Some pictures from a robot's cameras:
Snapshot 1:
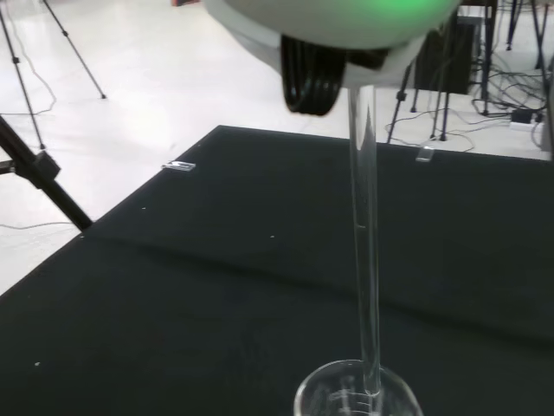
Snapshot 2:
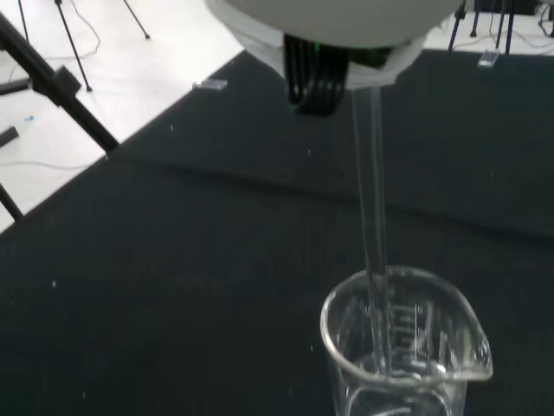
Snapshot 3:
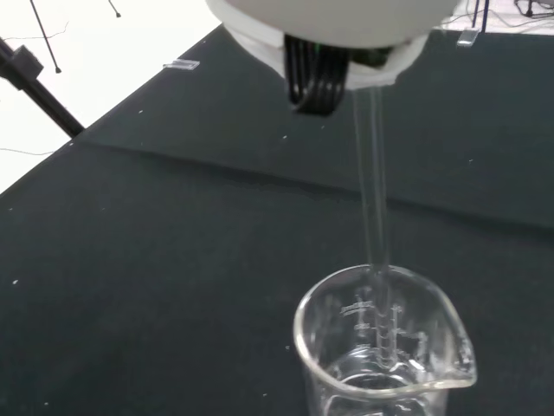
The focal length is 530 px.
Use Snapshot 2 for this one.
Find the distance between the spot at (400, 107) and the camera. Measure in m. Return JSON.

{"result_m": 0.59}

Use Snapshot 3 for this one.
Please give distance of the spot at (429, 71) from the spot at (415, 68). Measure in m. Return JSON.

{"result_m": 0.02}

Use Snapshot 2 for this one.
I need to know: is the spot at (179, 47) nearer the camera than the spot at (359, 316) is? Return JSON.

{"result": false}

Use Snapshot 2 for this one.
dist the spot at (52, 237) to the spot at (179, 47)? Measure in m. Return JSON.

{"result_m": 2.54}

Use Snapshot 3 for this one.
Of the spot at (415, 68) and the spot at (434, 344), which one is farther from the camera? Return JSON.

{"result": "spot at (415, 68)"}

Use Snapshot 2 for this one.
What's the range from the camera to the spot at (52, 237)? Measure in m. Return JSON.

{"result_m": 0.49}

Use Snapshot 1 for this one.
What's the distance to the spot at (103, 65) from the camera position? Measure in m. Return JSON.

{"result_m": 3.58}

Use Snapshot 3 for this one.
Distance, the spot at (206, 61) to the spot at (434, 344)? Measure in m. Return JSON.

{"result_m": 0.53}

